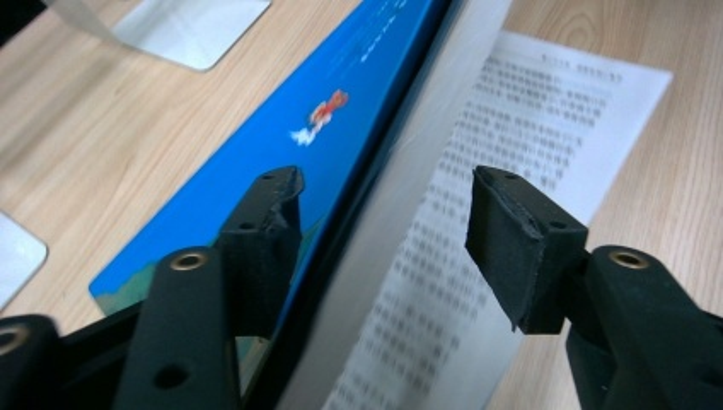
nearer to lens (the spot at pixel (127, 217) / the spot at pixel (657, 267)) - The spot at pixel (657, 267).
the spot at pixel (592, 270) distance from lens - 0.066 meters.
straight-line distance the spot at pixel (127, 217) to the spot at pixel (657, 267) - 0.254 meters.
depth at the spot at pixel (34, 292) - 0.213 meters.
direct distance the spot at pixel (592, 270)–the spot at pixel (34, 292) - 0.276 meters.
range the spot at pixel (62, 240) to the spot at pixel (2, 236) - 0.045 meters.
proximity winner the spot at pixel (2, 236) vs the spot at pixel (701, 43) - The spot at pixel (701, 43).
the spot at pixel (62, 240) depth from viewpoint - 0.228 meters.
